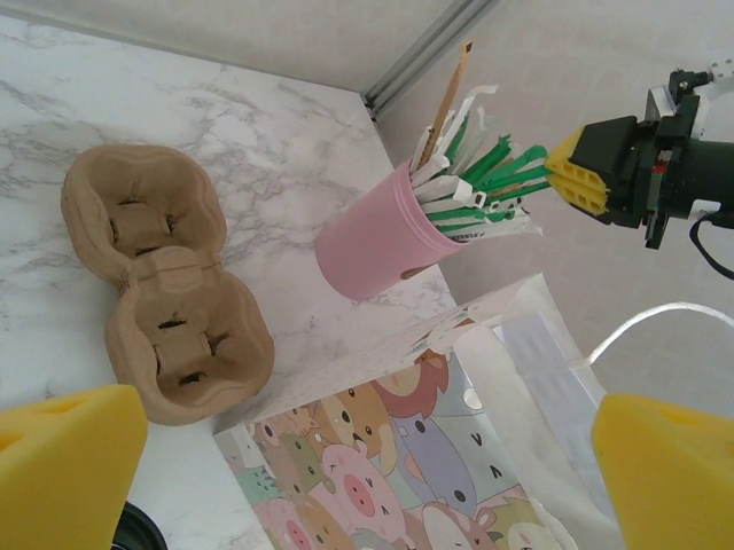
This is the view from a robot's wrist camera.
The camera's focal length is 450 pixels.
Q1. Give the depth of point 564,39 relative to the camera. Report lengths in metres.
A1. Measured from the camera, point 564,39 is 0.595 m away.

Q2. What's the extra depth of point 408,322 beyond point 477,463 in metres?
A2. Relative to point 477,463, point 408,322 is further back by 0.397 m.

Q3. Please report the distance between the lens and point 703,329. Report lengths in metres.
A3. Measured from the camera, point 703,329 is 0.535 m away.

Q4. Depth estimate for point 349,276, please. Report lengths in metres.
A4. The depth of point 349,276 is 0.511 m.

